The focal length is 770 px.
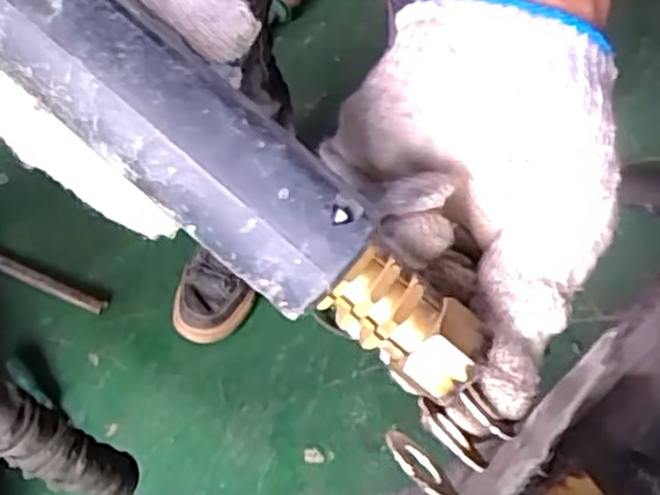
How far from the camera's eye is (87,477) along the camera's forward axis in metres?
0.532

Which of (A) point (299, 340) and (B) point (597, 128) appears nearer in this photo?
(B) point (597, 128)

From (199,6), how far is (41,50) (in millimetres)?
62

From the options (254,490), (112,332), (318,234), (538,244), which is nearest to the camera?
(318,234)

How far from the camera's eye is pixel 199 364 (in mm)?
1061

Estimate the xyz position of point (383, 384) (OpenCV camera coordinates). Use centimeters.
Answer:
(6.4, 17.1, 100.3)

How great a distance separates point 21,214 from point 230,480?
0.541 meters

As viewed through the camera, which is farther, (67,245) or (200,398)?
(67,245)

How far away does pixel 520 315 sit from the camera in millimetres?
224

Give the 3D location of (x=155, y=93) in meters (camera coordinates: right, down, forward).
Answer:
(-0.043, -0.038, 0.184)

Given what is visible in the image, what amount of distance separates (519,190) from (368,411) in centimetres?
80.1

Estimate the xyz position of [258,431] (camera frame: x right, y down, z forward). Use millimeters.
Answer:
(-94, 236, 1005)

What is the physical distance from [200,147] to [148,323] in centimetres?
94.1

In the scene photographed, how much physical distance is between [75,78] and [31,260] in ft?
3.365

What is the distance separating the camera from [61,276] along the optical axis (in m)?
1.114

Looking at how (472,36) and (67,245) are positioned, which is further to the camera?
(67,245)

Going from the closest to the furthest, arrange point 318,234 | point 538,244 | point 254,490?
1. point 318,234
2. point 538,244
3. point 254,490

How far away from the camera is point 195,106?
0.610 ft

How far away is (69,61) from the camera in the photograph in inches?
7.16

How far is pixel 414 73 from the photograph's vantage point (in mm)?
246

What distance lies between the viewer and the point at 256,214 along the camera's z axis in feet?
0.621

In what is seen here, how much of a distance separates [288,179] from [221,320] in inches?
34.16

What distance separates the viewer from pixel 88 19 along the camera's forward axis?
18.1 cm
